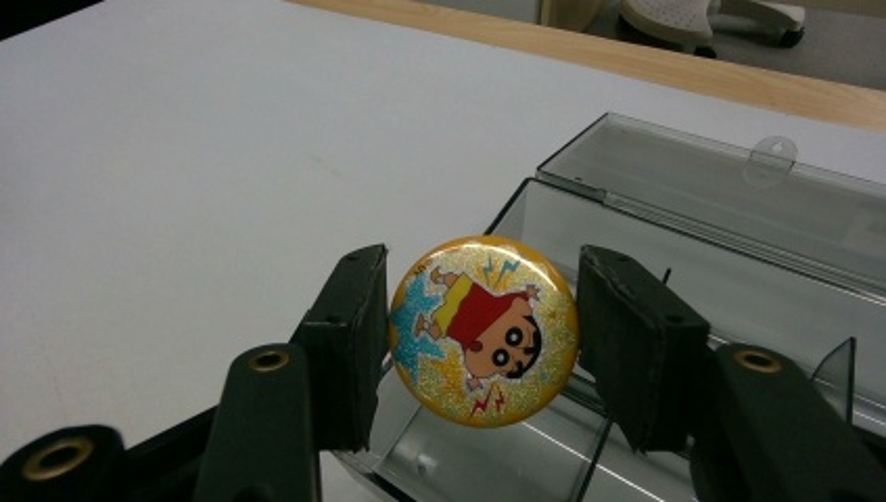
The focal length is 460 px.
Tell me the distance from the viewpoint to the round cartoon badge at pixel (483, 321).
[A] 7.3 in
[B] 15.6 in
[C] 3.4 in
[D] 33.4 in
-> C
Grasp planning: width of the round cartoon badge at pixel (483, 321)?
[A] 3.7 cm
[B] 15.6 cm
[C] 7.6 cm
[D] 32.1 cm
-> A
